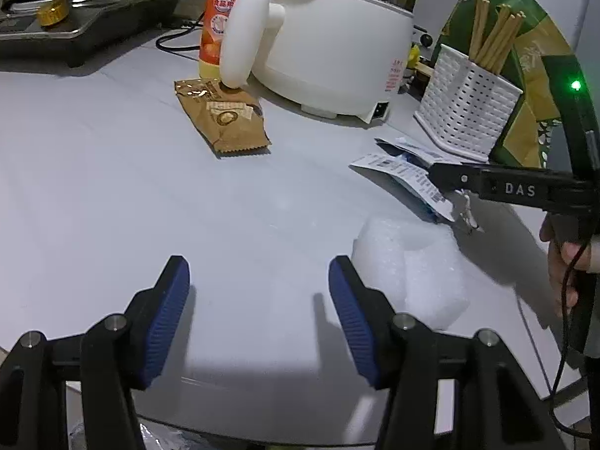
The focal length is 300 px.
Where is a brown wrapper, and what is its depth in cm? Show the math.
Position in the image: (224, 114)
Endpoints: (192, 122), (258, 103)
Size in the image = √((258 − 192)² + (122 − 103)²) = 69 px
Physical size ≈ 5.9 cm
Depth = focal length × physical size / size in the image = 300 × 5.9 / 69 = 25.7 cm
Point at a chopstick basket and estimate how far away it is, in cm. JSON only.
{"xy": [466, 108], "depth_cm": 28.0}
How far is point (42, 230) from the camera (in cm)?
14.5
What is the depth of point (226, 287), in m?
0.146
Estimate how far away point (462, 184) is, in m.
0.188
